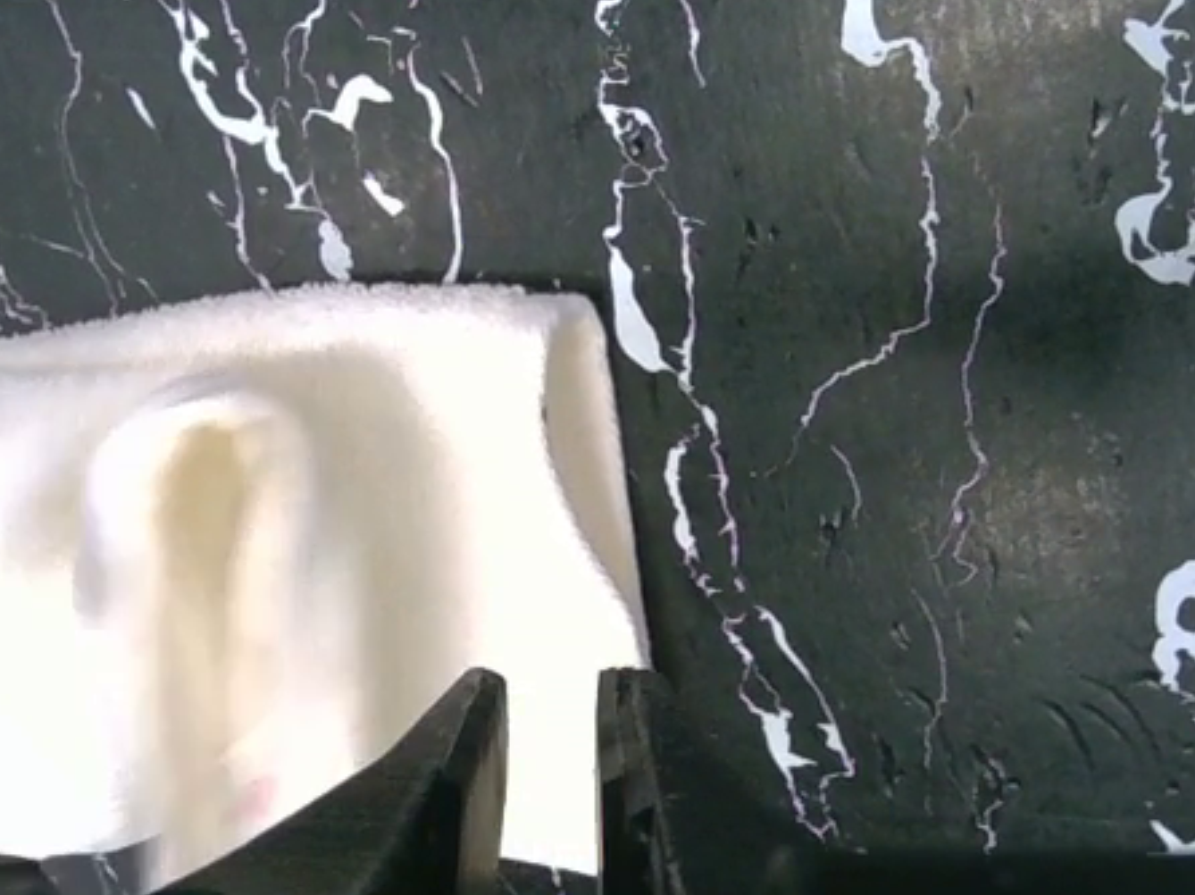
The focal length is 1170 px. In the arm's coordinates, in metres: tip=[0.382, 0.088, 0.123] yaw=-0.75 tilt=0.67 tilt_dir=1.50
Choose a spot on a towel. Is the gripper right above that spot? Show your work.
Towel: at (12, 574)
Going straight down, the gripper lands at: (795, 464)
Offset right in the image ≈ -0.218 m
Offset up in the image ≈ -0.055 m
Image right, in the arm's axes = (cos(yaw), sin(yaw)) = (cos(-0.75), sin(-0.75)) = (0.732, -0.682)
Image up, in the arm's axes = (-sin(yaw), cos(yaw)) = (0.682, 0.732)
Move = offset right × image right + offset up × image up = -0.218 × (0.732, -0.682) + (-0.055) × (0.682, 0.732) = (-0.197, 0.108) m
New position = tip + move = (0.382, 0.088) + (-0.197, 0.108) = (0.185, 0.196) m
Length of the move = √((-0.197)² + 0.108²) = 0.225 m
Lined up (within 0.02 m)? 0.225 ≥ 0.02, so no
